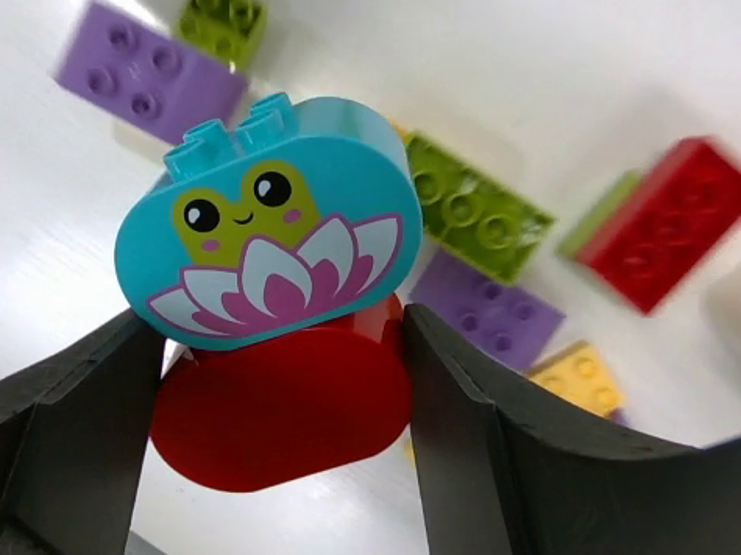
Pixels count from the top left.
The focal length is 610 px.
> If a cursor that belongs on the small cube at x=577, y=374 sat on the small purple brick at x=158, y=83 instead, which way would it be off, left or right?
[1] right
[2] left
2
> If this shot were printed on clear film and looked at from the back, would the small cube at x=577, y=374 appear on the left or right of the small purple brick at x=158, y=83?
[1] left
[2] right
1
